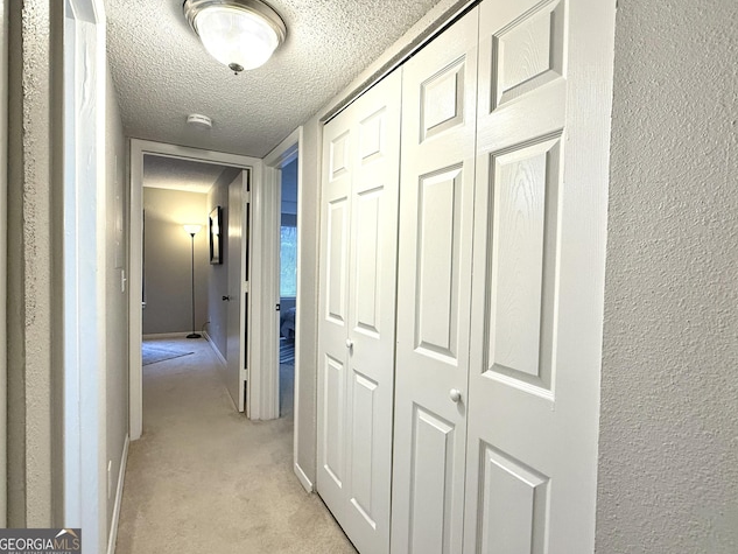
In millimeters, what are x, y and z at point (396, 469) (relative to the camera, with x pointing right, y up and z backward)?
(106, -726, -1413)

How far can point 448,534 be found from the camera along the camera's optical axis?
117cm

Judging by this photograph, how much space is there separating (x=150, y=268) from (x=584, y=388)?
6174 millimetres

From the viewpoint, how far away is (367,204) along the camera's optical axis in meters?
1.59

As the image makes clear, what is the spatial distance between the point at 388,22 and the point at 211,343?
4979 millimetres

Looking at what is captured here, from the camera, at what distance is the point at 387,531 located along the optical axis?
1457mm

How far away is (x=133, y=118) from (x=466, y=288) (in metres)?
2.21

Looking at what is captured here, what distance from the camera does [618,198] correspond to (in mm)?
715

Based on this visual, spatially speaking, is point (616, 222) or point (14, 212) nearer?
point (14, 212)

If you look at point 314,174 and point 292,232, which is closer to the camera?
point 314,174

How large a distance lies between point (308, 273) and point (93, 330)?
1084 mm

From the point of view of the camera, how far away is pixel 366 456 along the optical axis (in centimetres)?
160

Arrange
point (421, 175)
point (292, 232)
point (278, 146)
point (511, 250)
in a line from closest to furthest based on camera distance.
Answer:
point (511, 250)
point (421, 175)
point (278, 146)
point (292, 232)

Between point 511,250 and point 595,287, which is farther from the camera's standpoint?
point 511,250

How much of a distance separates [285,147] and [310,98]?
0.68 m

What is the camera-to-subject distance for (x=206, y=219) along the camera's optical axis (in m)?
5.77

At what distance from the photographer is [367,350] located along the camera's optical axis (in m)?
1.59

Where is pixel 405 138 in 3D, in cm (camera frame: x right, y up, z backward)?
(13, 51, -136)

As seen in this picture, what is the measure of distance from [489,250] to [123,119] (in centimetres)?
230

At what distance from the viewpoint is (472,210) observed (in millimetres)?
1076

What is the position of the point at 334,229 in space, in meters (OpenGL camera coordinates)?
(-0.17, 0.24, -1.87)

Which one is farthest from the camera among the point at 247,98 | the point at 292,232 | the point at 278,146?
the point at 292,232

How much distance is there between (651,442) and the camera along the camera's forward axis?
0.66 metres
